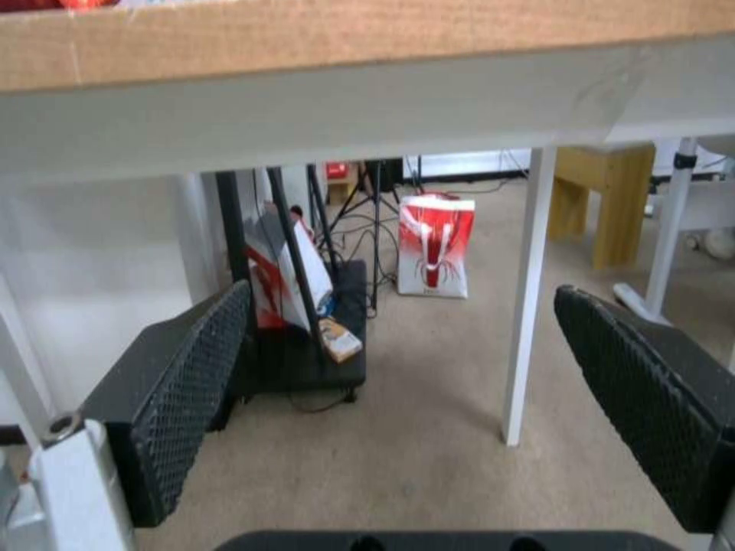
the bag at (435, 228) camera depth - 5 feet.
